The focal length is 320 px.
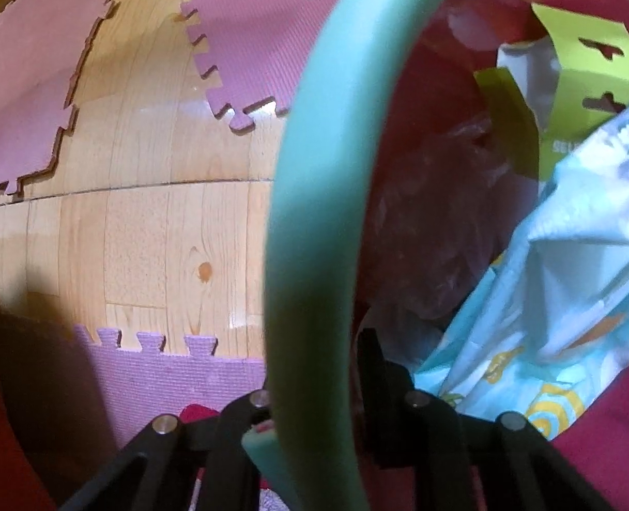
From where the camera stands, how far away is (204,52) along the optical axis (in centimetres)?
29.9

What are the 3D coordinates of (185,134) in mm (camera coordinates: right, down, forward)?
(-138, -127, 300)

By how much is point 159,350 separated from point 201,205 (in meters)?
0.158

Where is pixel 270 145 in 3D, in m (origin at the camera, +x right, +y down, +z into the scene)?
(-0.044, -0.106, 0.296)

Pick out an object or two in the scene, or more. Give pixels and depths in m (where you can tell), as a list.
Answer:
- wooden floor [149, 233]: 0.301 m
- yellow-green card [589, 72]
- clear crumpled film [429, 233]

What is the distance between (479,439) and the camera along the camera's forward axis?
65 mm

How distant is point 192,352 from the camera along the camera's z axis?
11.65 inches

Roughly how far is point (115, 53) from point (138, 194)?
0.739ft

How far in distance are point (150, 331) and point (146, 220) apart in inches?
4.57

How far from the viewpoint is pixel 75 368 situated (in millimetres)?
301

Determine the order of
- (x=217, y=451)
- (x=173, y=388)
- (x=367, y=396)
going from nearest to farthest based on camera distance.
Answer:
(x=217, y=451) → (x=367, y=396) → (x=173, y=388)

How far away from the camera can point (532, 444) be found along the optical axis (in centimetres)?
5.4

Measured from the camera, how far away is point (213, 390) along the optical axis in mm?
293

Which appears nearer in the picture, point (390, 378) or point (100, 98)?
point (390, 378)

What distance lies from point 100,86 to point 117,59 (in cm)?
4.2

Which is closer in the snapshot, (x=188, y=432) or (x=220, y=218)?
(x=188, y=432)

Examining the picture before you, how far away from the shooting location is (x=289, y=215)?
1.60 inches

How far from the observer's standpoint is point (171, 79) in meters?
0.302
